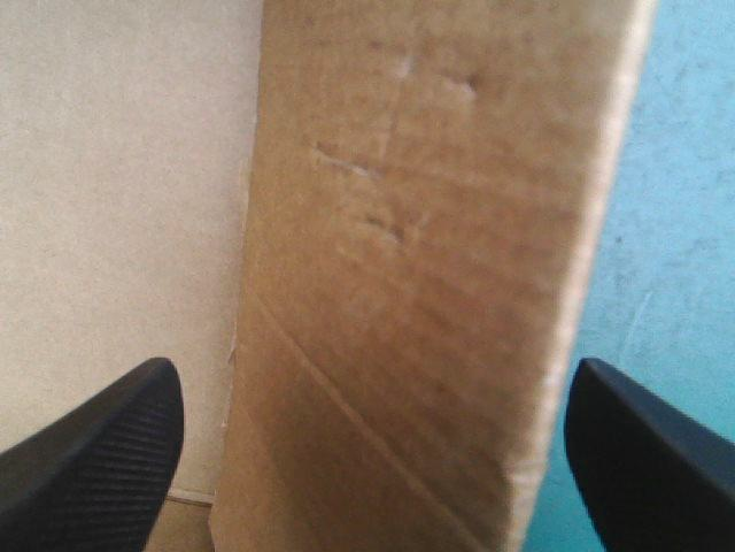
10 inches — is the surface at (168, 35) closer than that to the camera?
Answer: yep
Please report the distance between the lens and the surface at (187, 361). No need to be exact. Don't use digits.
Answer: seven inches
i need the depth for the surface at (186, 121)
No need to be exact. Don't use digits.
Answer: seven inches
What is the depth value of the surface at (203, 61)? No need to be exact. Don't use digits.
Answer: six inches
